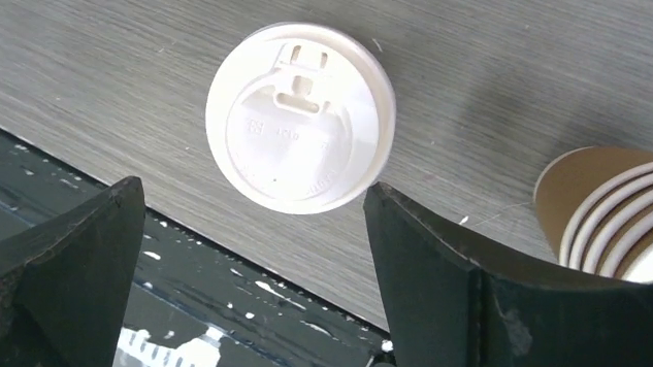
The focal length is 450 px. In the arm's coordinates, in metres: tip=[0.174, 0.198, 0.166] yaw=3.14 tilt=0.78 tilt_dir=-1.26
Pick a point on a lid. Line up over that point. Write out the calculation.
Lid: pixel (299, 113)
Spot straight below the gripper: (291, 161)
Offset right in the image ~ 0.004 m
Offset up in the image ~ 0.021 m
Image right, in the arm's axes = (cos(yaw), sin(yaw)) = (cos(3.14), sin(3.14)) = (-1.000, 0.002)
Image up, in the arm's axes = (-sin(yaw), cos(yaw)) = (-0.002, -1.000)
Move = offset right * image right + offset up * image up = 0.004 * (-1.000, 0.002) + 0.021 * (-0.002, -1.000) = (-0.004, -0.021) m
Goal = tip + move = (0.174, 0.198) + (-0.004, -0.021) = (0.170, 0.177) m
Distance to move = sqrt((-0.004)**2 + (-0.021)**2) = 0.021 m
Lined up to begin with (within 0.02 m)? 0.021 >= 0.02, so no
